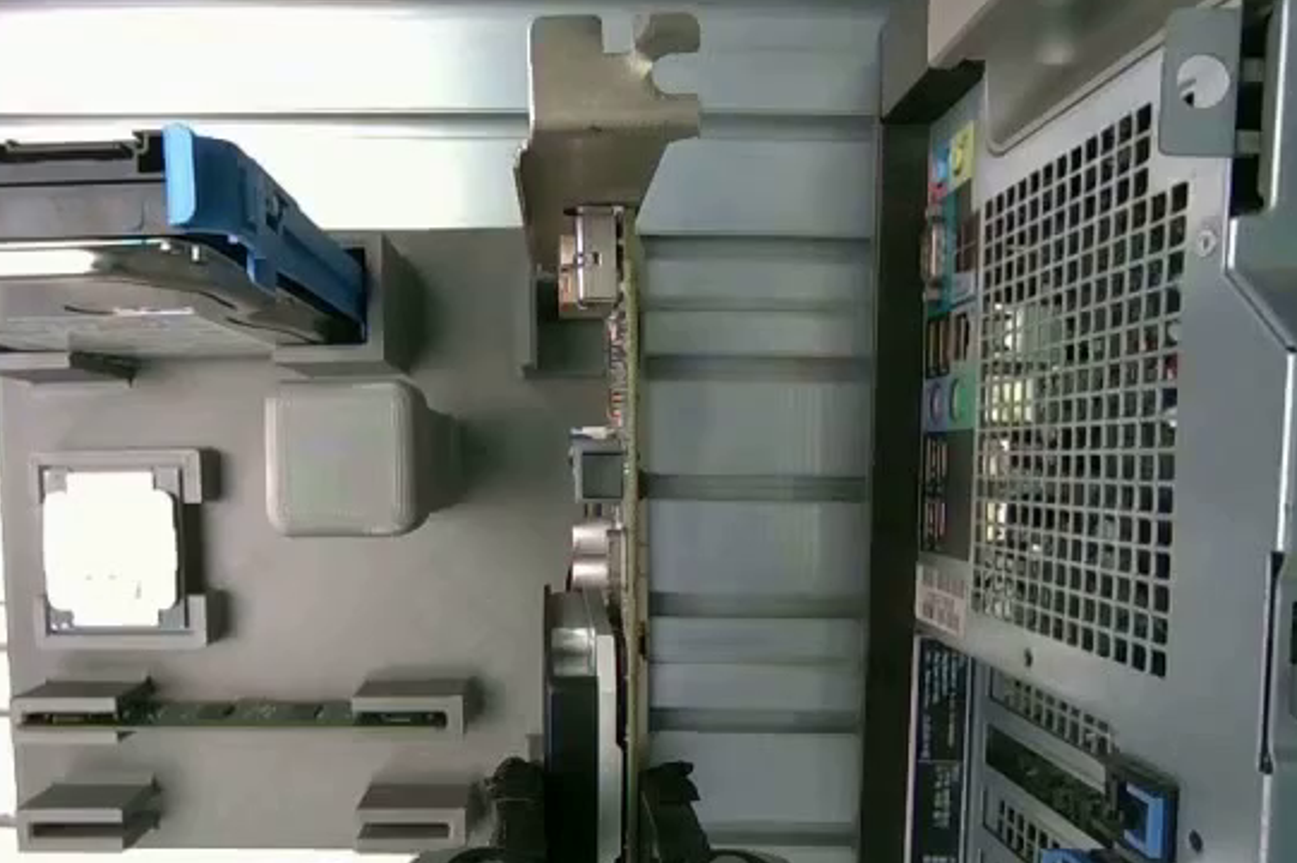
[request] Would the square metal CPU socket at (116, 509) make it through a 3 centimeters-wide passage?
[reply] no
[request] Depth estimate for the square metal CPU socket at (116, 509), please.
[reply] around 30.5 centimeters
